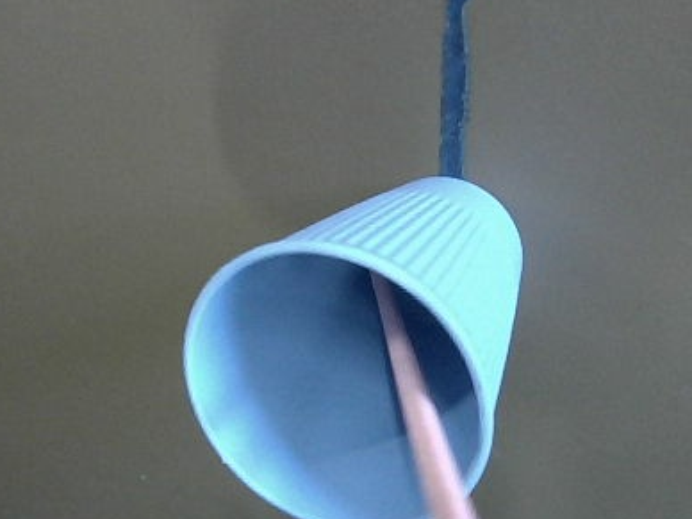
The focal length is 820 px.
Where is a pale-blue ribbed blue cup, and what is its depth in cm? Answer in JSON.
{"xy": [288, 359], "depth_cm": 25.5}
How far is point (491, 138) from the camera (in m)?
0.269
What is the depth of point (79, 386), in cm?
39.5
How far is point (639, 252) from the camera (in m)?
0.265
